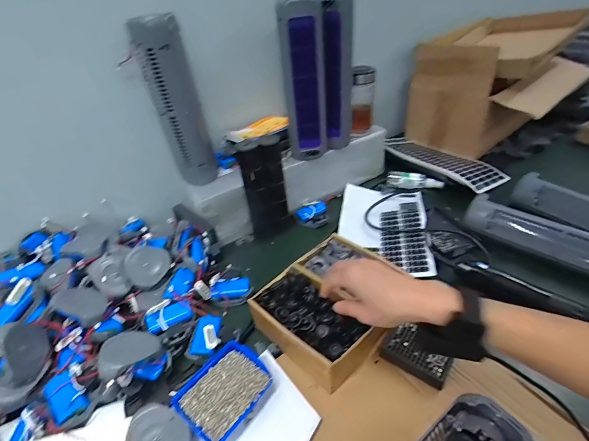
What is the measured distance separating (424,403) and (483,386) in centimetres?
8.3

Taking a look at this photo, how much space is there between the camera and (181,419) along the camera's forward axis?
38.6 cm

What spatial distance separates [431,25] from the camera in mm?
776

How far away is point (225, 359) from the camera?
448 millimetres

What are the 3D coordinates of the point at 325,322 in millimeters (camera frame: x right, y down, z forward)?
(47, 151, 479)

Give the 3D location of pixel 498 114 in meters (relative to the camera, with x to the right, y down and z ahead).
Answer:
(0.502, -0.262, 0.794)

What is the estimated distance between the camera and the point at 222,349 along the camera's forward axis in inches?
18.05

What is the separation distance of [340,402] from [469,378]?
0.178m

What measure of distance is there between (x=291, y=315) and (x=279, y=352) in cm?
6.1

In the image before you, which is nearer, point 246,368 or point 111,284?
point 246,368

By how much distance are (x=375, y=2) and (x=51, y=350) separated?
1.073 metres

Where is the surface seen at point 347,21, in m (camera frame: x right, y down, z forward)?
(0.100, -0.373, 0.602)

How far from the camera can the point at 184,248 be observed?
23.68 inches

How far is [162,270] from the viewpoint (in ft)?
1.950

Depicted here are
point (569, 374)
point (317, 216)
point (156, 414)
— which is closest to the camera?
point (569, 374)

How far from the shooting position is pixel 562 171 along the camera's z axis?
102.8 centimetres

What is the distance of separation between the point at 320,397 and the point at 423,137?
79.1 cm

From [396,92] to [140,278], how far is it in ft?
2.782

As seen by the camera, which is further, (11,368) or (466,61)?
(466,61)

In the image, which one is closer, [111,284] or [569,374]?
[569,374]

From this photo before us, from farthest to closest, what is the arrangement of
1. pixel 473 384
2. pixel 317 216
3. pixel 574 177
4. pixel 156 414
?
1. pixel 574 177
2. pixel 317 216
3. pixel 473 384
4. pixel 156 414

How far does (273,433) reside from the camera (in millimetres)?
403

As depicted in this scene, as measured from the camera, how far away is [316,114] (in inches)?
26.33
